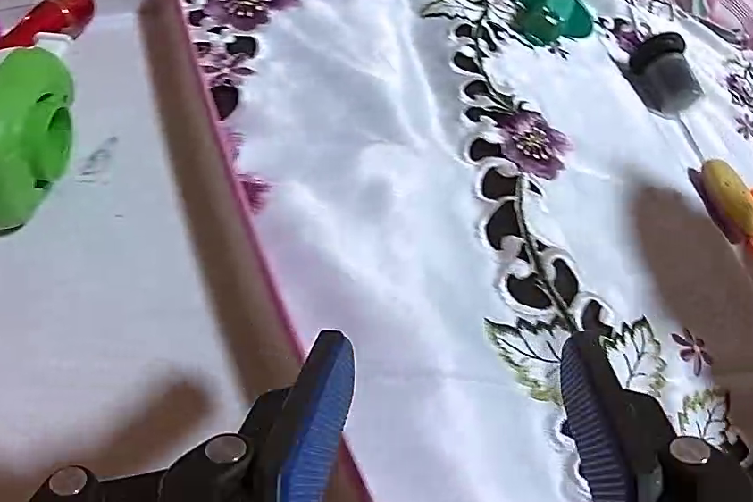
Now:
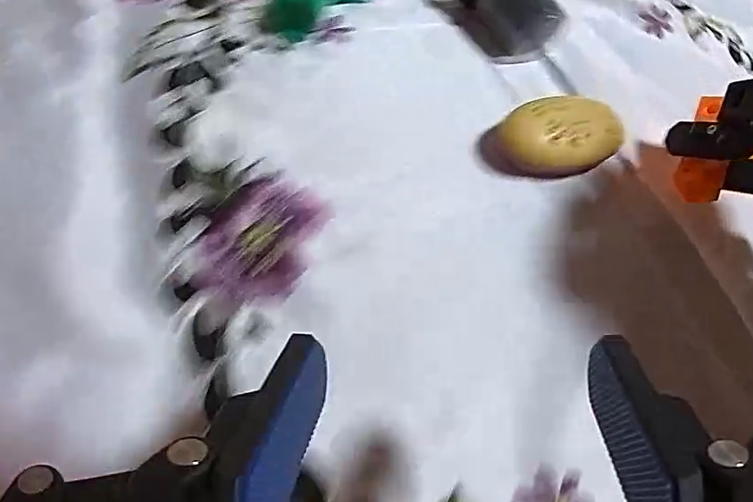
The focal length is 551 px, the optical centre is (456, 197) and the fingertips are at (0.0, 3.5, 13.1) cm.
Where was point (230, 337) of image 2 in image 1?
[520, 185]
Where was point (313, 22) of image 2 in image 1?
[550, 37]
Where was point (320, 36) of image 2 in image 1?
[551, 48]
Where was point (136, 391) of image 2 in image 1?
[451, 192]
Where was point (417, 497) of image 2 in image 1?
[626, 311]
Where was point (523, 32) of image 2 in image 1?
[672, 98]
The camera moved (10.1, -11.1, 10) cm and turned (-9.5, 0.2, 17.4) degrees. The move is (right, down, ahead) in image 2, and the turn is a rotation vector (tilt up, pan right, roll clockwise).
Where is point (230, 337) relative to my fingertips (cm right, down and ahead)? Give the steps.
Match in image 1: (520, 185)
Lens distortion: too large to triangulate
Estimated depth ≈ 17.9 cm
Right of the camera ≈ -8.0 cm
Down from the camera ≈ 4.9 cm
Offset = (right, down, depth) − fingertips = (-8.0, 4.9, 17.9) − (0.0, 3.5, 13.1) = (-8.0, 1.4, 4.8) cm
If I closed now, would that point be between the fingertips? no
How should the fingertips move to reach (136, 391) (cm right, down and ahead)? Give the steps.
Match in image 1: (451, 192)
Lens distortion: too large to triangulate
Estimated depth ≈ 16.0 cm
Right of the camera ≈ -11.2 cm
Down from the camera ≈ 6.8 cm
Offset = (right, down, depth) − fingertips = (-11.2, 6.8, 16.0) − (0.0, 3.5, 13.1) = (-11.2, 3.3, 2.9) cm
If I closed now, would that point be between the fingertips? no
